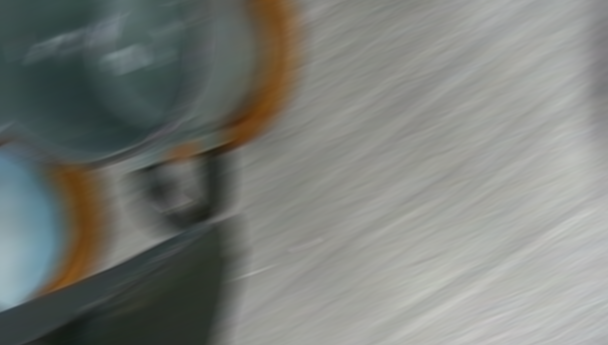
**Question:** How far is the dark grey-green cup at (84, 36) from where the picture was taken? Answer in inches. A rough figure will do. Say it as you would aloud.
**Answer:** twelve inches

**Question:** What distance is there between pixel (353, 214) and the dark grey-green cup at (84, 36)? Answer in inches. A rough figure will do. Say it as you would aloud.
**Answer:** six inches

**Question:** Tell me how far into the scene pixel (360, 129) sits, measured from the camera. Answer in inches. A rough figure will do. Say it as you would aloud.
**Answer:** twelve inches

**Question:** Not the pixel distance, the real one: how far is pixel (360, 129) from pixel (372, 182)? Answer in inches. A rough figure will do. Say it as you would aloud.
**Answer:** one inch

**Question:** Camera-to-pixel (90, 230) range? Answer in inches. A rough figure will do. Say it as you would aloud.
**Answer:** thirteen inches

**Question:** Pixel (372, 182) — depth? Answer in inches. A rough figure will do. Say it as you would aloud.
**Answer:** twelve inches

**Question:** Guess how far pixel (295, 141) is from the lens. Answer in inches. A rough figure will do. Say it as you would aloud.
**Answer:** thirteen inches

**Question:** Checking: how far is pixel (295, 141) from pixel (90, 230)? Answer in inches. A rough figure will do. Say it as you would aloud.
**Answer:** four inches

